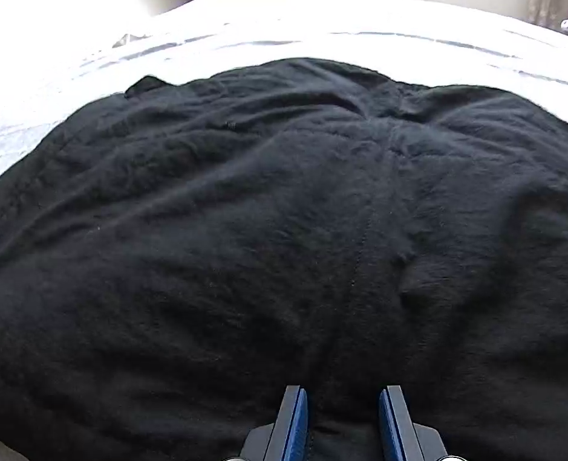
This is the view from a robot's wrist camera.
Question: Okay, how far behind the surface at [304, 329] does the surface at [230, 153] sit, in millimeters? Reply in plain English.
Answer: The additional distance from the camera to the surface at [230, 153], beyond the surface at [304, 329], is 83 millimeters.

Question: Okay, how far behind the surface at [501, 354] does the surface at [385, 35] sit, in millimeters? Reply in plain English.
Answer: The additional distance from the camera to the surface at [385, 35], beyond the surface at [501, 354], is 496 millimeters.

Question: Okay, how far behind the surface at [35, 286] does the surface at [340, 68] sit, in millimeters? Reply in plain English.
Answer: The additional distance from the camera to the surface at [340, 68], beyond the surface at [35, 286], is 159 millimeters.

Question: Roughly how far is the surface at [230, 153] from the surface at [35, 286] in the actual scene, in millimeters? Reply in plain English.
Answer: A string stretched from the surface at [230, 153] to the surface at [35, 286] would measure 124 millimeters.

